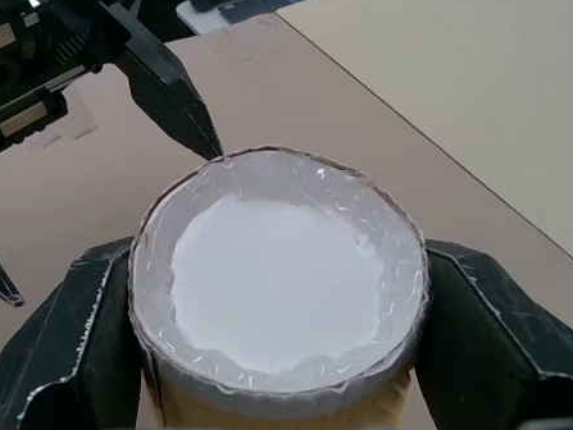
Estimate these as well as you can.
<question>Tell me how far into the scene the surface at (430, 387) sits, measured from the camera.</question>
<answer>91 millimetres</answer>
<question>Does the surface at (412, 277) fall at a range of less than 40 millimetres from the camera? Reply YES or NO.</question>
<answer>NO</answer>
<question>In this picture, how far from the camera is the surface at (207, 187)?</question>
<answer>98 millimetres</answer>
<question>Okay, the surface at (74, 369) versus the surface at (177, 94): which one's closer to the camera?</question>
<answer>The surface at (74, 369)</answer>
